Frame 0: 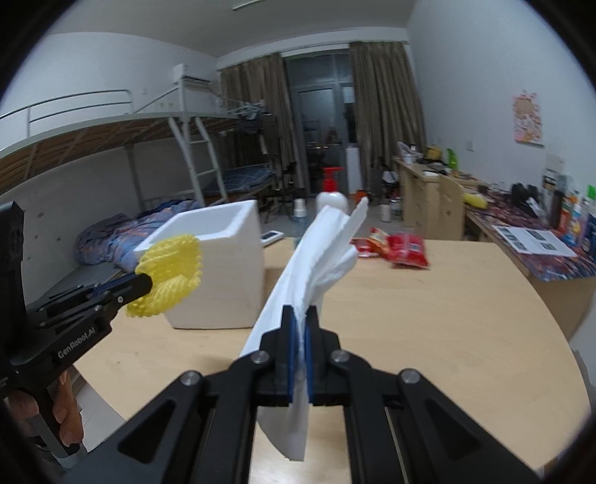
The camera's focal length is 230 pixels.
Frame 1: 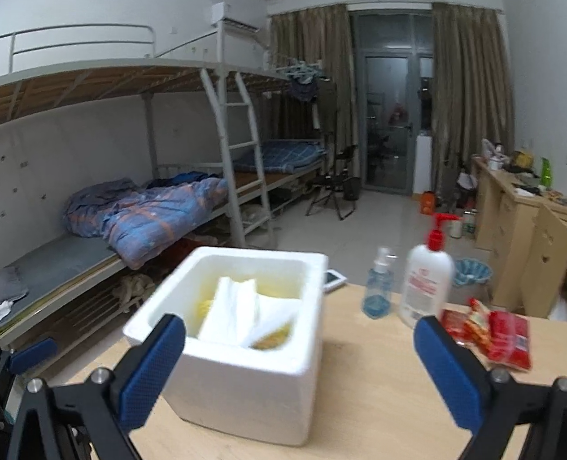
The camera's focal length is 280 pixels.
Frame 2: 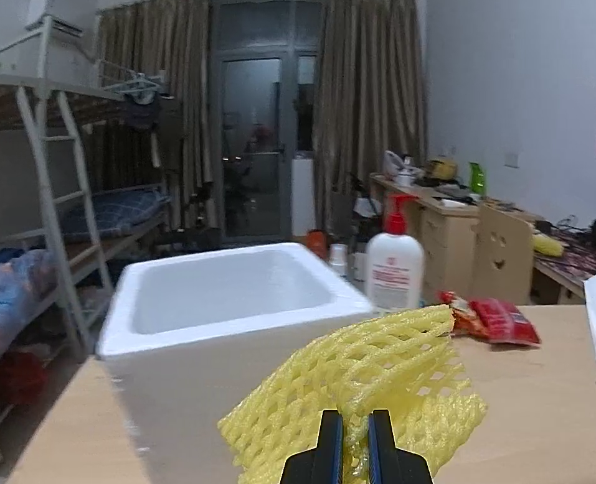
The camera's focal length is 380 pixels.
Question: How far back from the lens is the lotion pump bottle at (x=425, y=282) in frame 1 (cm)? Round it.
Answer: 36

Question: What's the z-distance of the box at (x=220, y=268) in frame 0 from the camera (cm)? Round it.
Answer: 29

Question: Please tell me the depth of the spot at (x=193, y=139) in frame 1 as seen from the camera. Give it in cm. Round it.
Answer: 279

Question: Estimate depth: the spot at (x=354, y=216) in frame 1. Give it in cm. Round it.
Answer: 291

